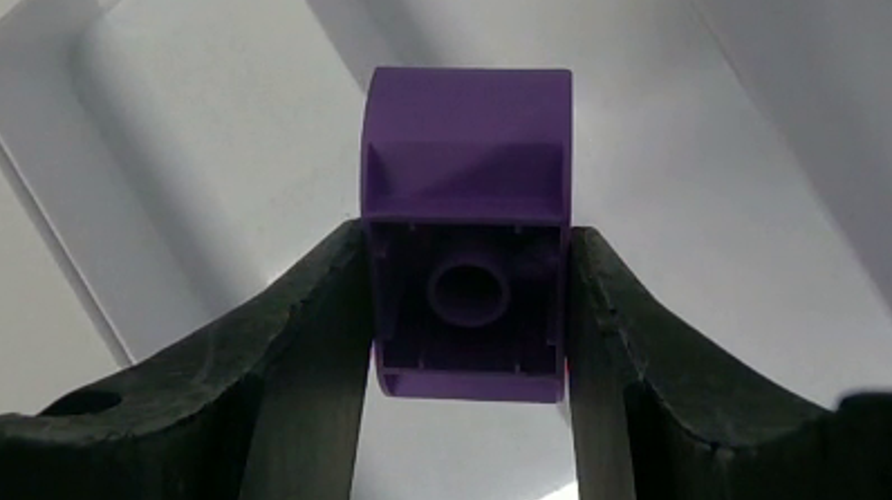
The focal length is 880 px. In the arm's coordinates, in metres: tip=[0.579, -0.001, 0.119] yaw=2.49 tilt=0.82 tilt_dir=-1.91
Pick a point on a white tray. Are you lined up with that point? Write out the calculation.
White tray: pixel (32, 48)
Where the gripper would land if lowered vertically: (470, 245)
Error right in the picture ≈ -0.165 m
Error up in the picture ≈ 0.033 m
Picture right, in the arm's axes = (cos(yaw), sin(yaw)) = (cos(2.49), sin(2.49)) = (-0.795, 0.606)
Picture up, in the arm's axes = (-sin(yaw), cos(yaw)) = (-0.606, -0.795)
Move = error right × picture right + error up × picture up = -0.165 × (-0.795, 0.606) + 0.033 × (-0.606, -0.795) = (0.111, -0.126) m
Target = tip + move = (0.579, -0.001) + (0.111, -0.126) = (0.690, -0.127) m
Length of the move = √(0.111² + (-0.126)²) = 0.168 m
Lined up (within 0.02 m)? 0.168 ≥ 0.02, so no
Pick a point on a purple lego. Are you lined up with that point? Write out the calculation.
Purple lego: pixel (467, 227)
Where the gripper would land if lowered vertically: (470, 245)
Error right in the picture ≈ 0.004 m
Error up in the picture ≈ 0.006 m
Picture right, in the arm's axes = (cos(yaw), sin(yaw)) = (cos(2.49), sin(2.49)) = (-0.795, 0.606)
Picture up, in the arm's axes = (-sin(yaw), cos(yaw)) = (-0.606, -0.795)
Move = error right × picture right + error up × picture up = 0.004 × (-0.795, 0.606) + 0.006 × (-0.606, -0.795) = (-0.007, -0.002) m
Target = tip + move = (0.579, -0.001) + (-0.007, -0.002) = (0.572, -0.003) m
Length of the move = √((-0.007)² + (-0.002)²) = 0.007 m
Lined up (within 0.02 m)? 0.007 < 0.02, so yes
